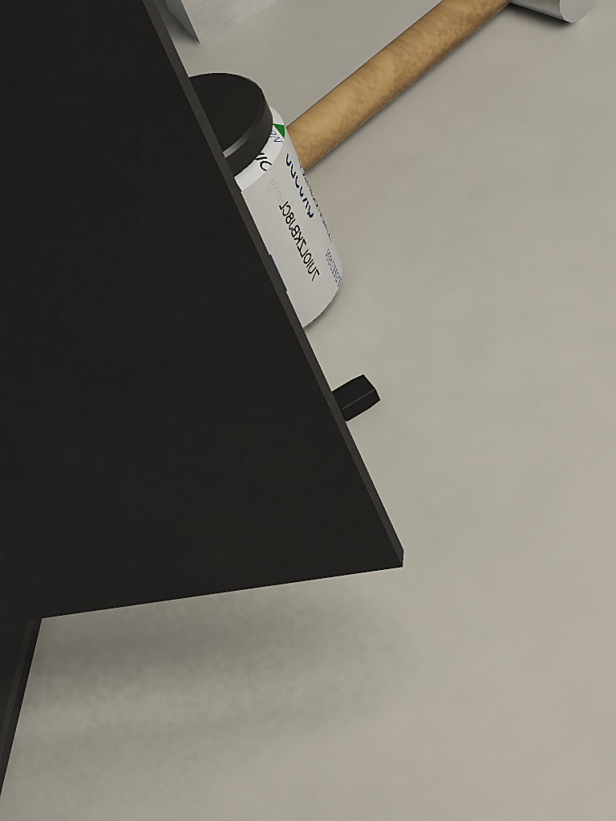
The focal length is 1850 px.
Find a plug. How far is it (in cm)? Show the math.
Location: (355, 397)
Edge pixels: (347, 383), (364, 411)
Span in the image = √((364 - 347)² + (411 - 383)²) = 33 px
Actual span ≈ 1.6 cm
Depth = focal length × actual span / span in the image = 1850 × 1.6 / 33 = 89.7 cm
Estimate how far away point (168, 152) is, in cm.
55.8
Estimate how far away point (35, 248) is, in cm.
59.1
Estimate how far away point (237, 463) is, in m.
0.656
